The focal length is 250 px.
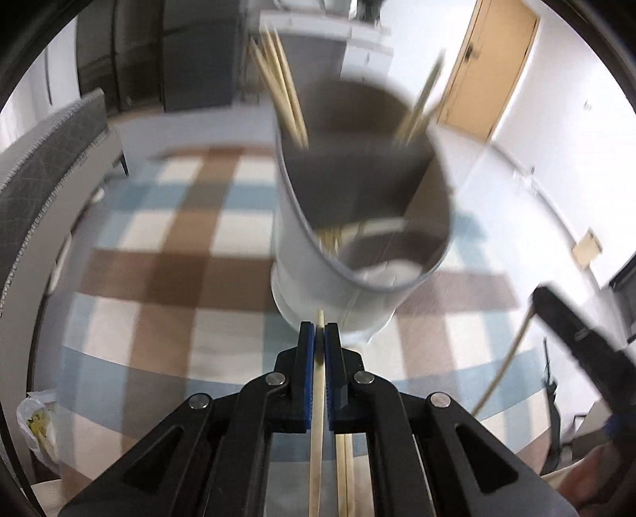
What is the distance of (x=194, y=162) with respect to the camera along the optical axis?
1.105 ft

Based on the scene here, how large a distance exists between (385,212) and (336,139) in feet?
0.226

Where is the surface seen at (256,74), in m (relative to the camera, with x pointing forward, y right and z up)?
(1.435, -0.479, 1.562)

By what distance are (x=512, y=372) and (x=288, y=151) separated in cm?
34.6

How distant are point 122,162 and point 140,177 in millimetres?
755

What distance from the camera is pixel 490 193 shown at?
4.230 feet

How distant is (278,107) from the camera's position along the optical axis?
0.332 feet

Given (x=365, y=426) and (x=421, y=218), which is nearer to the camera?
(x=365, y=426)

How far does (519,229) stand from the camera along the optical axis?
3.675 ft

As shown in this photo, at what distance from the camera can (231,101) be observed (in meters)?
1.282

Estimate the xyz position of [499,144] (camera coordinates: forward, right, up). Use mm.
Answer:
(2066, 2221, 1538)

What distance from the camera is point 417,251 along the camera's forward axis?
0.499 feet

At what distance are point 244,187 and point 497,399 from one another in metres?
0.427

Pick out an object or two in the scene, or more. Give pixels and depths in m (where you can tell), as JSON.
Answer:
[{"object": "wooden chopstick", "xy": [317, 418]}, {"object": "white utensil holder", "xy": [318, 255], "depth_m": 0.121}, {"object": "plastic bag", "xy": [36, 426]}, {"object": "grey sofa", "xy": [48, 167]}]

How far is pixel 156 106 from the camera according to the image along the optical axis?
1179mm

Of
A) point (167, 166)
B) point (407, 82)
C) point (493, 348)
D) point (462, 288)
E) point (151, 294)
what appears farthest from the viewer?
point (407, 82)

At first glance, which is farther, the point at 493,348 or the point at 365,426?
the point at 493,348

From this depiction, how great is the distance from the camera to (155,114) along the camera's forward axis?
3.916 feet
